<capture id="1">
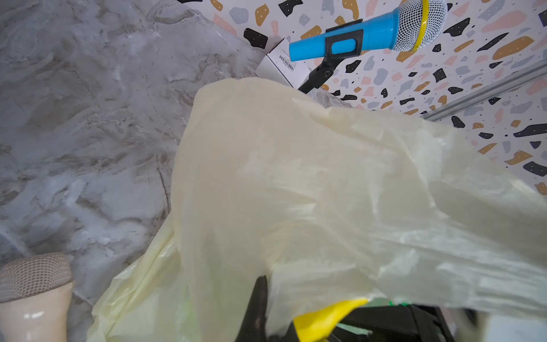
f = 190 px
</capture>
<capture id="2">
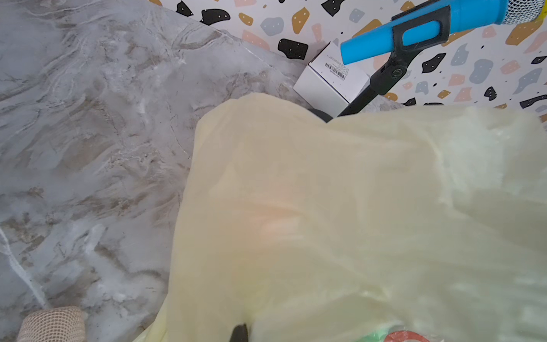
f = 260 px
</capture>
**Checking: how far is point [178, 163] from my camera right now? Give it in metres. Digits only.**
0.321

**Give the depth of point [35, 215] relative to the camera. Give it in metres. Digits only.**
0.235

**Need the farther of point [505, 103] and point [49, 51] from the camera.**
point [505, 103]

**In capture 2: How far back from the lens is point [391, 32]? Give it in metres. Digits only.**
0.276

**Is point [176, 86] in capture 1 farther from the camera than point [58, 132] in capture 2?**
Yes

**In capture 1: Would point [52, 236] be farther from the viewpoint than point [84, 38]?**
No

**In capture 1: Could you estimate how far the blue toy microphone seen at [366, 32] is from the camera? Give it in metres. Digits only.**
0.234

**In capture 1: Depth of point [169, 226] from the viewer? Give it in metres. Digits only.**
0.254

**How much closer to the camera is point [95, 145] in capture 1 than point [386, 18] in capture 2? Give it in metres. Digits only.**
0.226

